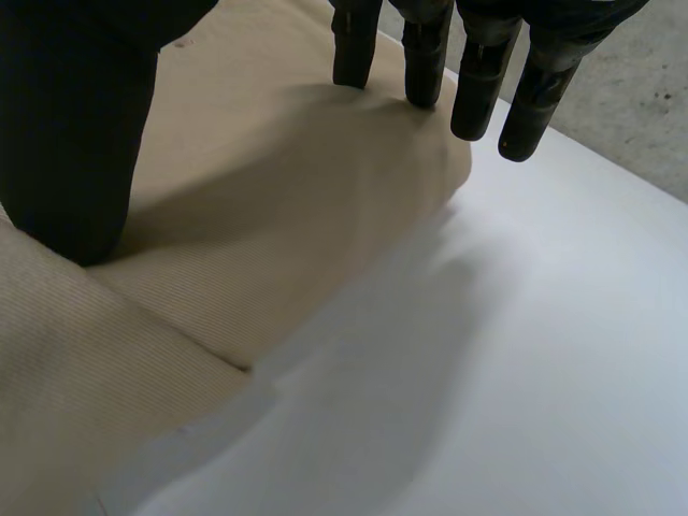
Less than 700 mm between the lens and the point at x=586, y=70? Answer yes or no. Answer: Yes
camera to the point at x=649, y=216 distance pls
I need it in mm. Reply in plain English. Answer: Roughly 416 mm.
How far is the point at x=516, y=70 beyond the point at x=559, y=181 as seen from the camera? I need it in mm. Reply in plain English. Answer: I'd say 93 mm.
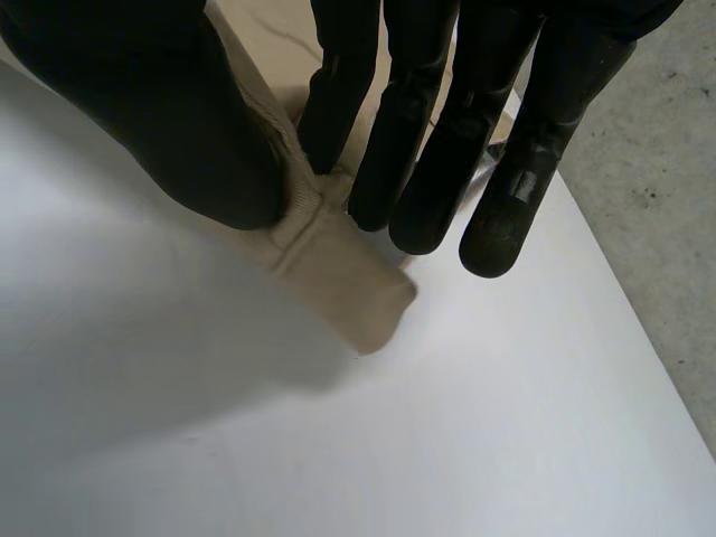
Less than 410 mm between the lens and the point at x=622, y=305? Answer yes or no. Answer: No
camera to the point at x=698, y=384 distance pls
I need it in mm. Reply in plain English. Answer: Roughly 496 mm.
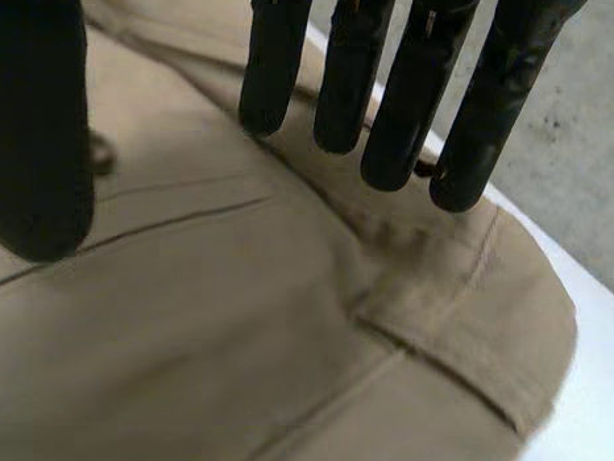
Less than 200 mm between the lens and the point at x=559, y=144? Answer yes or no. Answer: No
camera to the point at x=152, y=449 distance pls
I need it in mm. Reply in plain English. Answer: Roughly 231 mm.
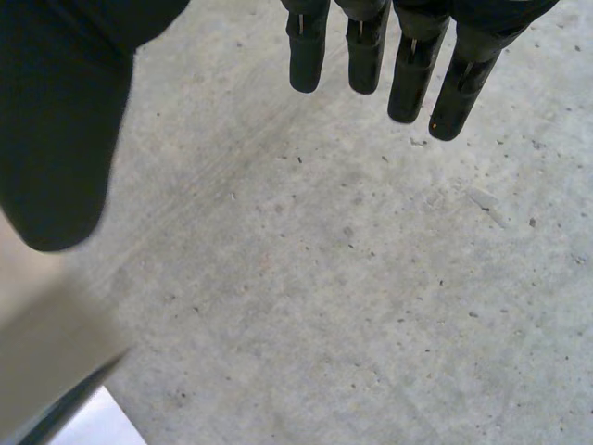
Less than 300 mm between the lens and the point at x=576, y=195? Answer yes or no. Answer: No
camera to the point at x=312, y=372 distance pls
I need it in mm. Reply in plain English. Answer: Roughly 496 mm.
